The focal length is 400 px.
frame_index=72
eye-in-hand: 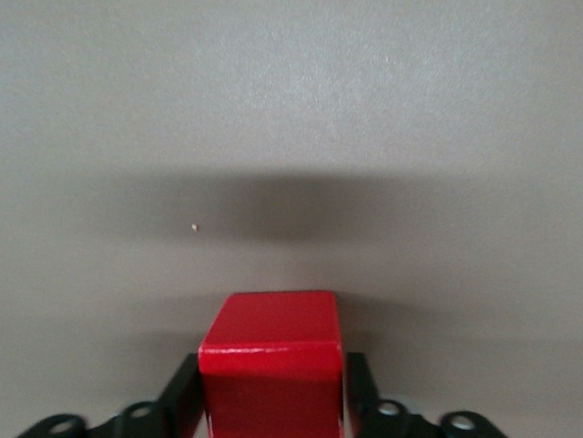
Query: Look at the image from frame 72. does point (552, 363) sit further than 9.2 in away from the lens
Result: no
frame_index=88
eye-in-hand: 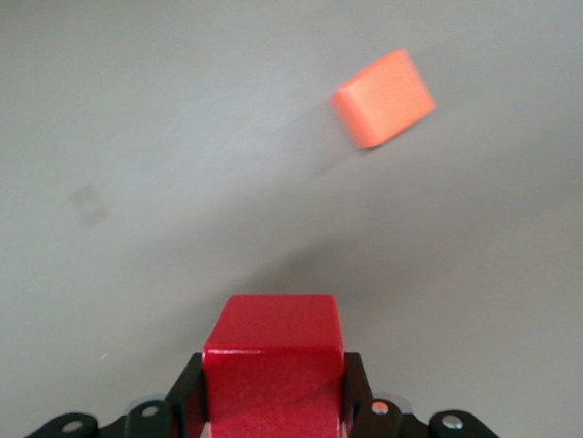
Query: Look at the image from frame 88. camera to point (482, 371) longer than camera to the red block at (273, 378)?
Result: yes
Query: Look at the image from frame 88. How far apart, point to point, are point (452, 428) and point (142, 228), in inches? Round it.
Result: I get 11 in.
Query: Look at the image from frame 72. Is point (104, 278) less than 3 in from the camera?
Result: no
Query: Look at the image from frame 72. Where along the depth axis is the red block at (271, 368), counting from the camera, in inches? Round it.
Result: Roughly 5 in.
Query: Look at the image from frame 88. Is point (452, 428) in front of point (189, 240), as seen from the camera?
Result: yes
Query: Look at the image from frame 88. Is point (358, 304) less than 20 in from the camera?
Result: yes
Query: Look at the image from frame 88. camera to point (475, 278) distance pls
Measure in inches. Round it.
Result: Roughly 14 in from the viewpoint.
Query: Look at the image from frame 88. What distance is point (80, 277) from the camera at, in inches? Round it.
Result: Somewhere near 13 in.
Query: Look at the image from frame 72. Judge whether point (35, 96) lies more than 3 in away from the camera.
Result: yes
